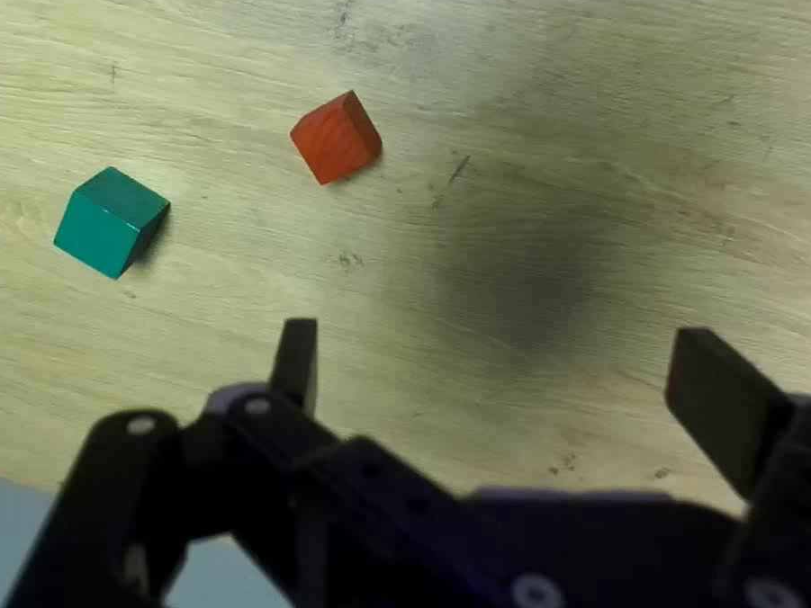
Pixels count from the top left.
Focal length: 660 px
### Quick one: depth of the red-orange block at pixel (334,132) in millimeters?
~398 mm

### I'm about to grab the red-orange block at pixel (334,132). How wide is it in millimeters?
~48 mm

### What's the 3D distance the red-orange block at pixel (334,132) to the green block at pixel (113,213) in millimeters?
~162 mm

